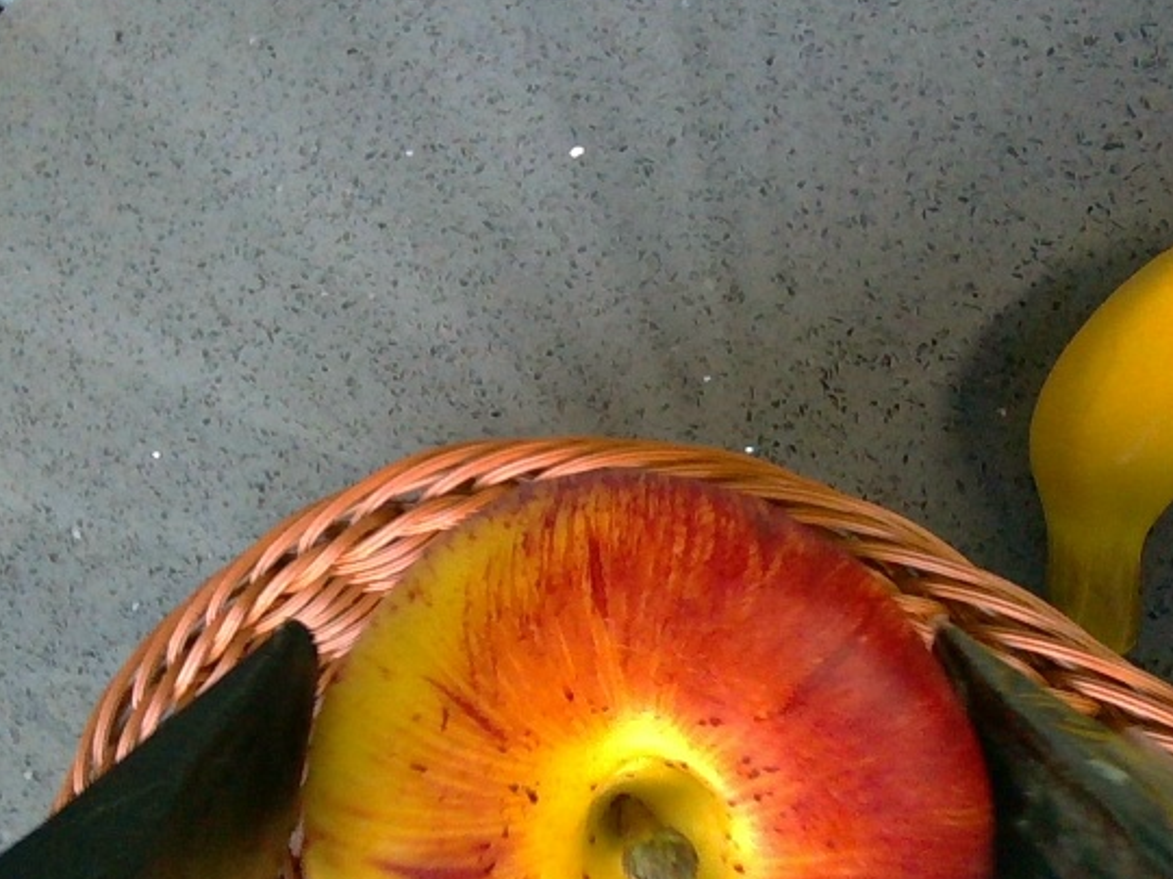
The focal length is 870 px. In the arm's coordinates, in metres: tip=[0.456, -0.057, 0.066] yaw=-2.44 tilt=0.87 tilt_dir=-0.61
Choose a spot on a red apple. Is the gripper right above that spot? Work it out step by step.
Red apple: at (637, 734)
Where the gripper would land: (608, 653)
Error right in the picture ≈ 0.006 m
Error up in the picture ≈ -0.009 m
Picture right, in the arm's axes = (cos(yaw), sin(yaw)) = (cos(-2.44), sin(-2.44)) = (-0.764, -0.645)
Picture up, in the arm's axes = (-sin(yaw), cos(yaw)) = (0.645, -0.764)
Move = error right · picture right + error up · picture up = 0.006 · (-0.764, -0.645) + (-0.009) · (0.645, -0.764) = (-0.010, 0.003) m
Goal = tip + move = (0.456, -0.057) + (-0.010, 0.003) = (0.446, -0.054) m
Length of the move = √((-0.010)² + 0.003²) = 0.010 m
Lined up (within 0.02 m)? 0.010 < 0.02, so yes
